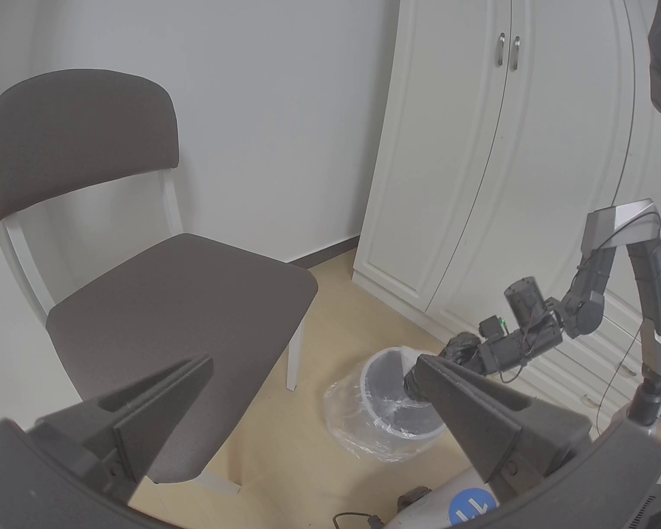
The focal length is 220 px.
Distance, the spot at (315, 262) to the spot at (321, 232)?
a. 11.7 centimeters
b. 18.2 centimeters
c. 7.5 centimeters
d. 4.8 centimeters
b
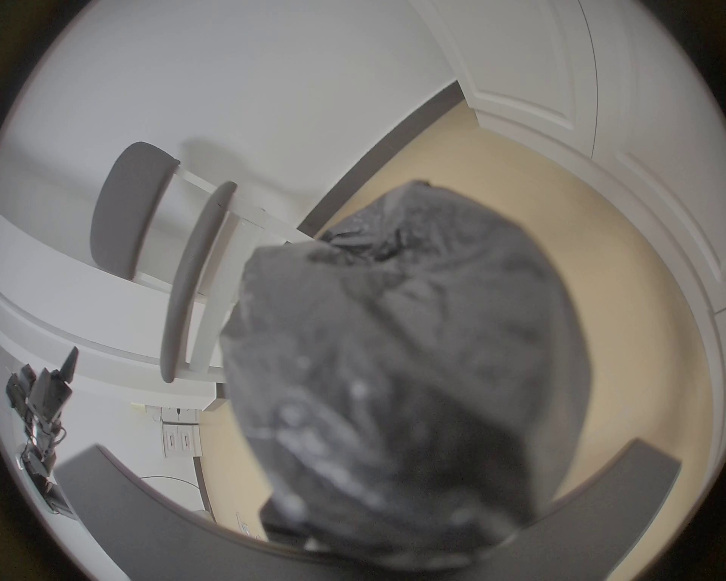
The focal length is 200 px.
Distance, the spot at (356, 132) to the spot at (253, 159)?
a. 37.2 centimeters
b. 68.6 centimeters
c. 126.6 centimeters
a
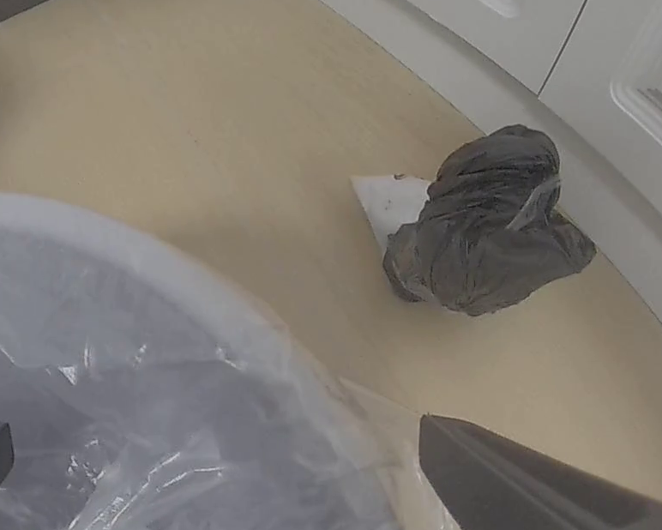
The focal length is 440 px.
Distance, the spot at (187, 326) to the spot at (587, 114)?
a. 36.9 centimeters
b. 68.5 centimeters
a
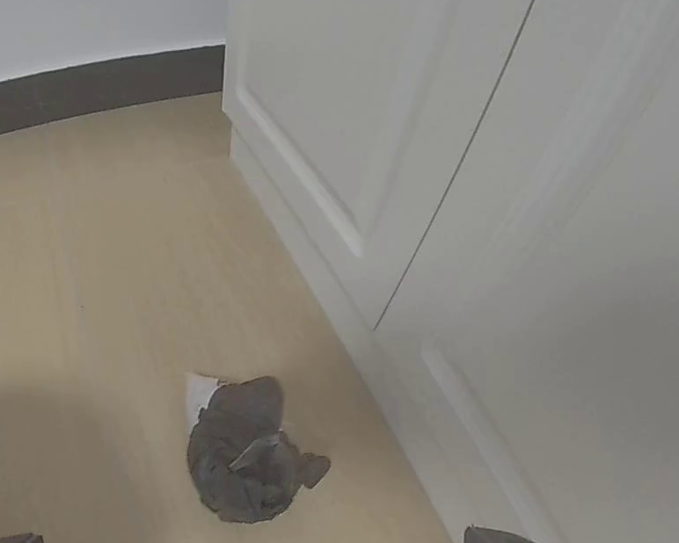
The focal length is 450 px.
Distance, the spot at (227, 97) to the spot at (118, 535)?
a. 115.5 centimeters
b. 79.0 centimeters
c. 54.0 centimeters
c
